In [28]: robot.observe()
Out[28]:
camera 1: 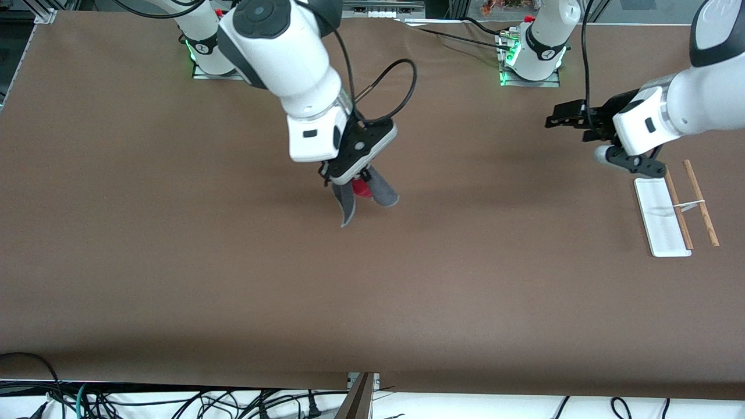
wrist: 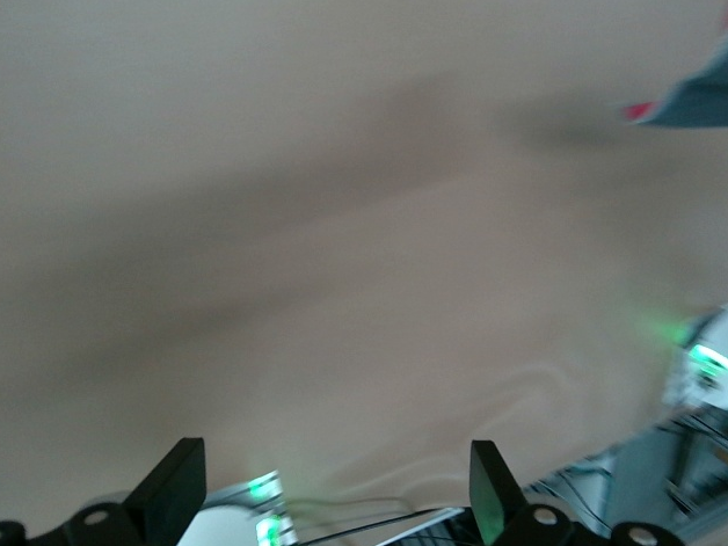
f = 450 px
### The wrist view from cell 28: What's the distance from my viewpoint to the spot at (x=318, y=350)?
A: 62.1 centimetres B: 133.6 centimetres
A

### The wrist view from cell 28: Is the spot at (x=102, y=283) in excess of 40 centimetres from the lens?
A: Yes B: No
A

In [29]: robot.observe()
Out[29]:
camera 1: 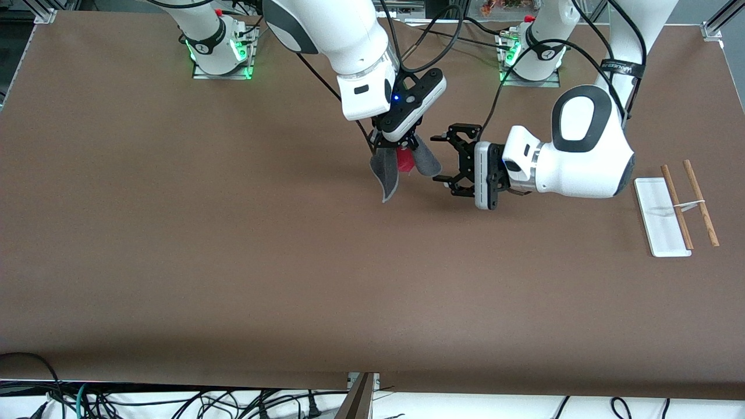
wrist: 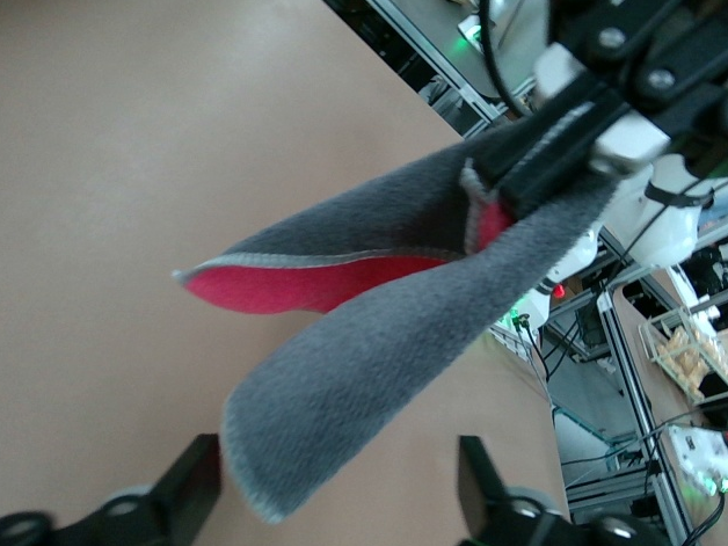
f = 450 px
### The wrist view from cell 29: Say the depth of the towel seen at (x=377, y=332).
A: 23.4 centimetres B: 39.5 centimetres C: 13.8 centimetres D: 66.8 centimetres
C

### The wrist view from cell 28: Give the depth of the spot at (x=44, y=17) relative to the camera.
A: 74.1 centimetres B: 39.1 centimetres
B

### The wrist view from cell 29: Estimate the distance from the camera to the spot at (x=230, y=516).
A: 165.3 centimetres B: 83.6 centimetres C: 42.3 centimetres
C

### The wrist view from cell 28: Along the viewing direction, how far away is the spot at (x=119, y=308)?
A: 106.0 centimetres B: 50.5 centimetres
B

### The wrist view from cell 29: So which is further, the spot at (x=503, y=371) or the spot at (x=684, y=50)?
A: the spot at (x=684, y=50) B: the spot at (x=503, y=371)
B

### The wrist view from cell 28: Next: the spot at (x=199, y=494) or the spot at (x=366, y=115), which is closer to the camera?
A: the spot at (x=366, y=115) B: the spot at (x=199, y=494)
B

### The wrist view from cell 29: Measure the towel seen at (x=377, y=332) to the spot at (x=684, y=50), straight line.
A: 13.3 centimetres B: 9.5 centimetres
A

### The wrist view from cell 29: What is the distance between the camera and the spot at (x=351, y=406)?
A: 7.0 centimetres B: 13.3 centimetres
B

